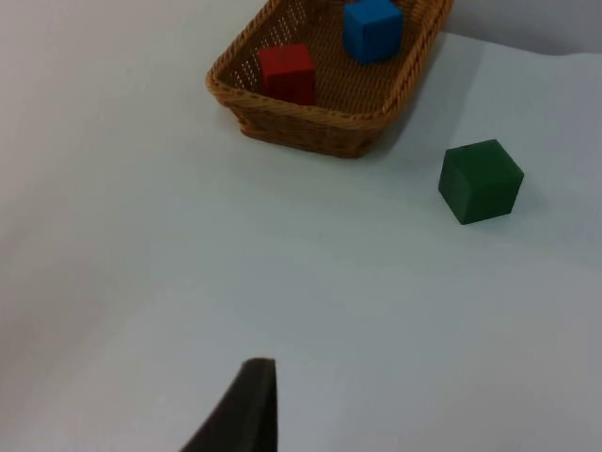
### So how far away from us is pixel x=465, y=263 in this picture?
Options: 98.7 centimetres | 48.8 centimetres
48.8 centimetres

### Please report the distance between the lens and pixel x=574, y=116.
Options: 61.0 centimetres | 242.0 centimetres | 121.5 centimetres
61.0 centimetres

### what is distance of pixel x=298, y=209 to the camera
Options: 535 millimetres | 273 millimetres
535 millimetres

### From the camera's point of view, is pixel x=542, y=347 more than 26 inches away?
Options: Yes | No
No

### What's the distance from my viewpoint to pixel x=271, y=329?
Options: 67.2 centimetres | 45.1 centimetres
45.1 centimetres

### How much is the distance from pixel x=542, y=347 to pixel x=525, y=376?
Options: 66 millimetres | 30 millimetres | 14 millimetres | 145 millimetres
30 millimetres

